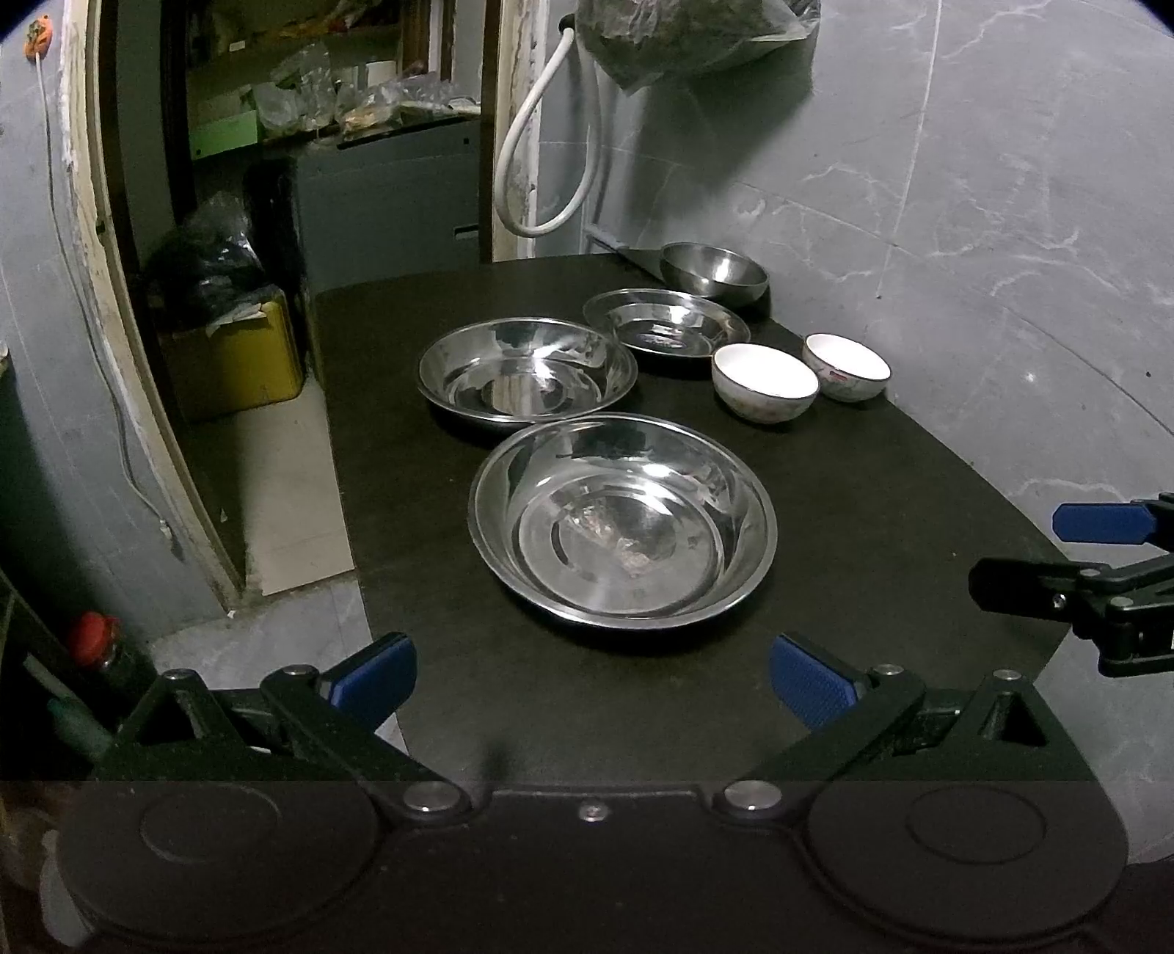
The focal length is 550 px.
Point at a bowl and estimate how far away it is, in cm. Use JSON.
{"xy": [617, 521], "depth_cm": 31.9}
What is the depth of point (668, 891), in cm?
4.3
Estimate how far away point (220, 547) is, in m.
1.014
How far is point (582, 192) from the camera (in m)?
0.794
